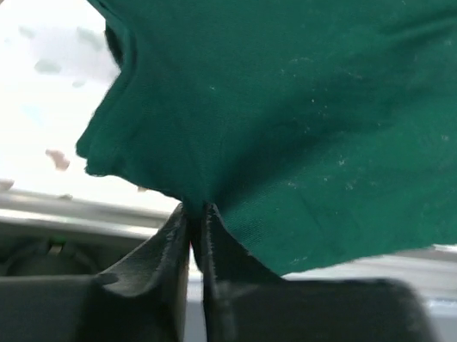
What's the approach-axis offset to the green cloth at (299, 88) from the fingertips? 0.090 metres
Estimate how far the green cloth sits to the left or right of the gripper tips. 0.062 metres right
